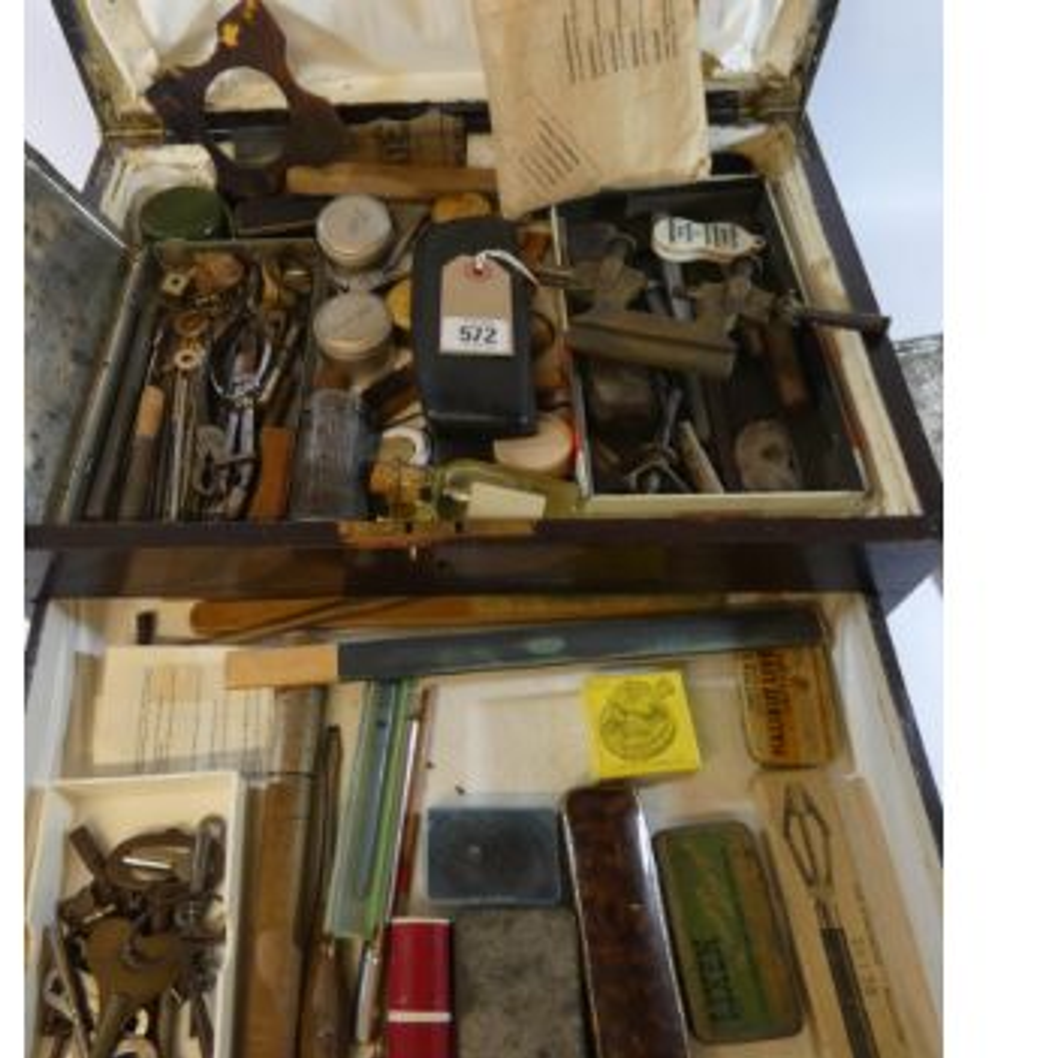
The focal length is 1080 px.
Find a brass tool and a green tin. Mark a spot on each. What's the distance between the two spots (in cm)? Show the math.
Brass tool: pixel (324, 950), depth ≈ 49.3 cm
Green tin: pixel (727, 935), depth ≈ 49.5 cm
Difference across the image ≈ 18.5 cm
Depth difference = 49.5 − 49.3 = 0.2 cm
Straight-line distance = √(difference across the image² + depth difference²) = √(18.5² + 0.2²) = 18.5 cm
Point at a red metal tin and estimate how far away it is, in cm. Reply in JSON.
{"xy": [420, 1023], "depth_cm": 46.7}
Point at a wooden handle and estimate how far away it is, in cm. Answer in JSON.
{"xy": [272, 944], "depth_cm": 48.6}
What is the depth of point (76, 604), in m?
0.58
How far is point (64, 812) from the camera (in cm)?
51.6
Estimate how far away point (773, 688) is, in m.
0.56
